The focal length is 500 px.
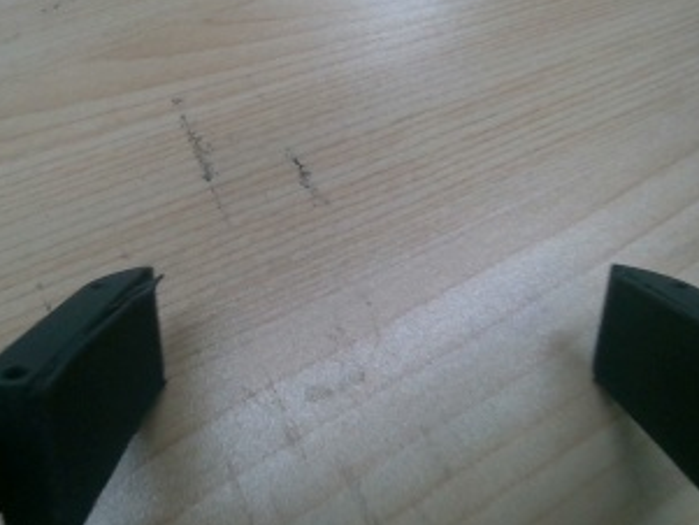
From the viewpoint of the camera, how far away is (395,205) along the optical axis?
0.385ft

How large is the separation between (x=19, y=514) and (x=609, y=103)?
0.490 feet

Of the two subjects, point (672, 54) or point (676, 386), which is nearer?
point (676, 386)

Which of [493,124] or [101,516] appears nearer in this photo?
[101,516]

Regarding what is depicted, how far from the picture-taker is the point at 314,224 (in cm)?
11.4

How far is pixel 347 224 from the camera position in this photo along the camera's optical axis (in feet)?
0.376

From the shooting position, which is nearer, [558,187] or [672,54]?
[558,187]

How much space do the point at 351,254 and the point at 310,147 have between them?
0.031 m

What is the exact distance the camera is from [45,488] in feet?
0.188

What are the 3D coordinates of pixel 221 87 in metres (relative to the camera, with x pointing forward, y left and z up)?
(0.133, 0.034, 0.047)

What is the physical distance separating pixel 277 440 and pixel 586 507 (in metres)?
0.056

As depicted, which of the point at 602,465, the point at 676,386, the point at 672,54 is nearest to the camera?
the point at 676,386

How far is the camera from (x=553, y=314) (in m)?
0.106

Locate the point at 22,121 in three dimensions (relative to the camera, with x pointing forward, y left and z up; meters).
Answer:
(0.126, 0.086, 0.037)

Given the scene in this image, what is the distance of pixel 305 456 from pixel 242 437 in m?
0.012

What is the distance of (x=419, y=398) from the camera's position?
98 millimetres

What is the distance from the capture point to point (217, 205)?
116 millimetres

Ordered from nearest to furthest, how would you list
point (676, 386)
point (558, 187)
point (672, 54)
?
point (676, 386) < point (558, 187) < point (672, 54)

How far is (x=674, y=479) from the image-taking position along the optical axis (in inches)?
3.66

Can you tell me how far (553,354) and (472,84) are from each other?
7.4 cm

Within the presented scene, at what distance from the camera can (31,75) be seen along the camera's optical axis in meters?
0.134

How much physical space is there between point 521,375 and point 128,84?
0.121 m

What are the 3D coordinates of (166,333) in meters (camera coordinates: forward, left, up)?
(0.102, 0.038, -0.015)
